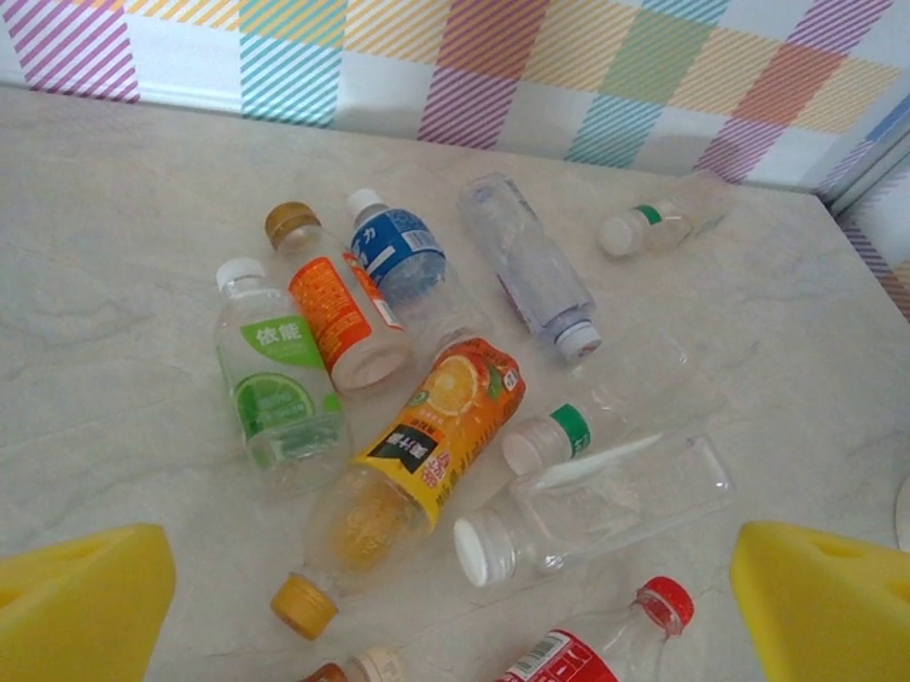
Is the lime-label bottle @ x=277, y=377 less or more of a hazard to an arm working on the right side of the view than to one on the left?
less
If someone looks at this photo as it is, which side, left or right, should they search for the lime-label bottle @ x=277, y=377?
left
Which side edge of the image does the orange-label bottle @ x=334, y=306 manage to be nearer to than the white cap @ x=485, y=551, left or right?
left
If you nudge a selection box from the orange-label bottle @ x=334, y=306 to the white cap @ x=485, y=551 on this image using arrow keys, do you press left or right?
right
